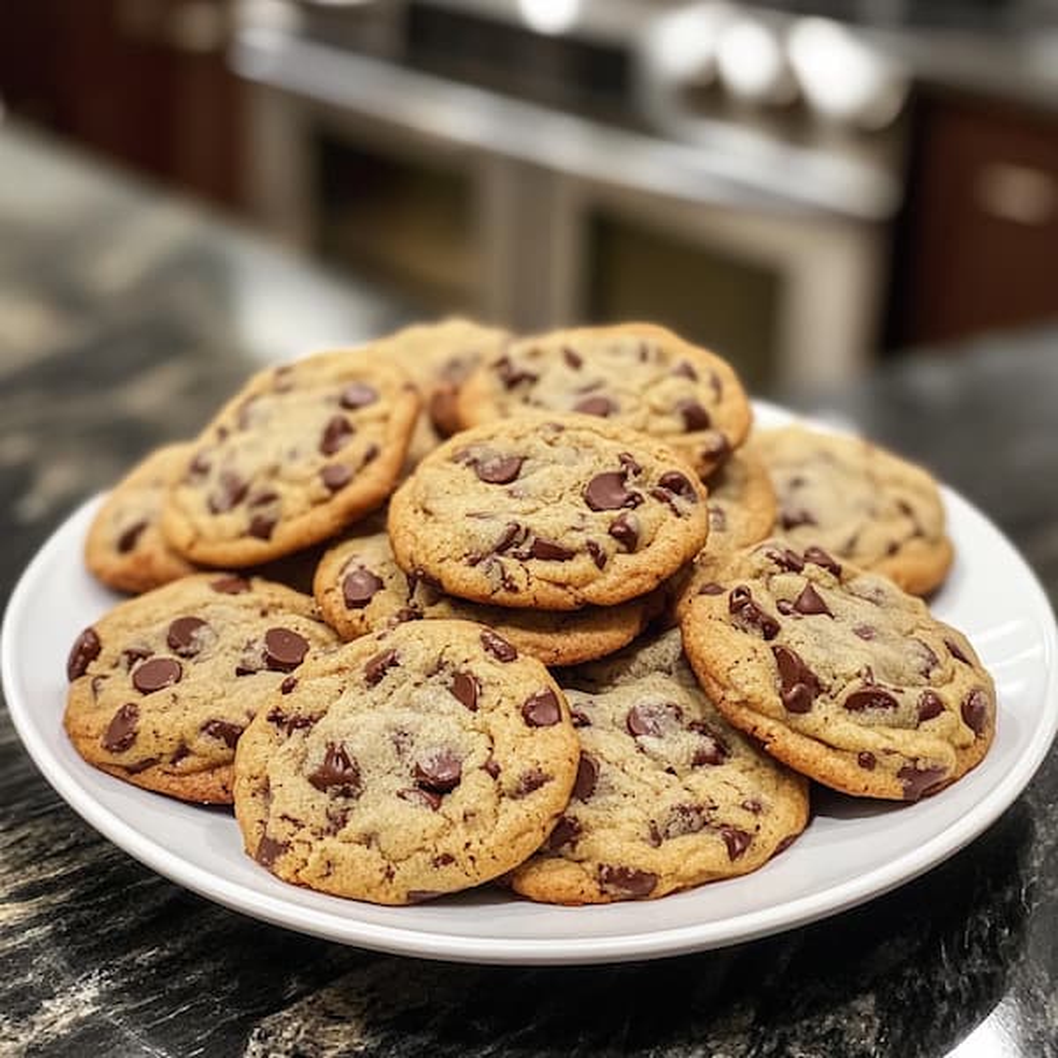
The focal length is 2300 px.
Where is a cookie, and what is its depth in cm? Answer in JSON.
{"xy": [406, 596], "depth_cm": 58.8}
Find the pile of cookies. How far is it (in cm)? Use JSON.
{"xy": [524, 618], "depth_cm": 57.2}
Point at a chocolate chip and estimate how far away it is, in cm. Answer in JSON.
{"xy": [796, 681], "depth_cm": 54.9}
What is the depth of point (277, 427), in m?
0.651
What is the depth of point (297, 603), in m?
0.609
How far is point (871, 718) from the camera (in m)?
0.553
